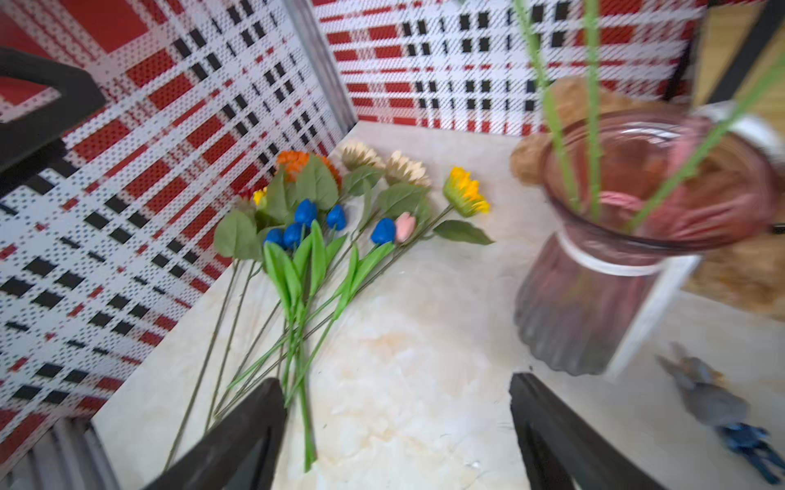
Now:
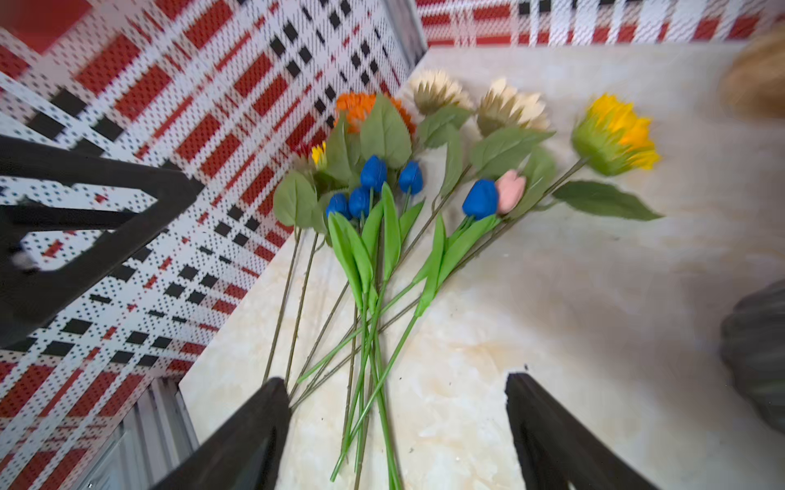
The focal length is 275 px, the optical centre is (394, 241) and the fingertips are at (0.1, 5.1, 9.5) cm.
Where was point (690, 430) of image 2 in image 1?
[501, 372]
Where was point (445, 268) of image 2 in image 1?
[356, 282]
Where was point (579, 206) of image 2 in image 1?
[446, 236]
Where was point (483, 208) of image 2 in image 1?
[384, 237]
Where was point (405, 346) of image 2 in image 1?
[323, 347]
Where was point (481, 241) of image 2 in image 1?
[384, 262]
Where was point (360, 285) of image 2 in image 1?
[290, 300]
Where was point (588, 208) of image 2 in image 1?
[451, 238]
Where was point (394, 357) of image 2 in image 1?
[313, 356]
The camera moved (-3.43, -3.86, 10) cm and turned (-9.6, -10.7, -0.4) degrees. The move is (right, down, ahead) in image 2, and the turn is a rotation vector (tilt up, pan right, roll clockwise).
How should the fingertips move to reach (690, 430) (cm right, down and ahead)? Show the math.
Match in image 1: (501, 372)
Lens distortion: small
Without the rotation = (501, 372) rotated by (9.6, 10.7, 0.4) degrees = (555, 329)
Shift in x = 555 - 690 = -135 px
Pixels from centre = 555 - 394 = 161 px
Depth = (focal length * move right - pixels from centre * move ahead) / shift = (275 * (-3.43) - 161 * 10) / (-135) = (-943.25 - 1610) / (-135) = -2553.25 / (-135) = 18.9 cm
Right of the camera ~ 20.4 cm
Down from the camera ~ 12.2 cm
From the fingertips = (right, down, depth) - fingertips = (20.4, 12.2, 18.9) - (0.1, 5.1, 9.5) = (20.3, 7.1, 9.4) cm
If I closed now, would that point be between the fingertips? no
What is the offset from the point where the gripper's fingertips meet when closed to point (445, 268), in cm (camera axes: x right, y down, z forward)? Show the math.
Match in image 1: (356, 282)
Lens distortion: small
Without the rotation = (356, 282) rotated by (9.6, 10.7, 0.4) degrees = (408, 235)
Shift in x = 408 - 445 = -37 px
Pixels from centre = 408 - 394 = 14 px
Depth = (focal length * move right - pixels from centre * move ahead) / shift = (275 * (-3.43) - 14 * 10) / (-37) = (-943.25 - 140) / (-37) = -1083.25 / (-37) = 29.3 cm
Right of the camera = (x - centre x) * depth / focal length = (445 - 394) * 29.3 / 275 = 5.4 cm
Down from the camera = (y - centre y) * depth / focal length = (268 - 241) * 29.3 / 275 = 2.9 cm
From the fingertips = (right, down, depth) - fingertips = (5.4, 2.9, 29.3) - (0.1, 5.1, 9.5) = (5.3, -2.2, 19.8) cm
If I closed now, would that point be between the fingertips? no
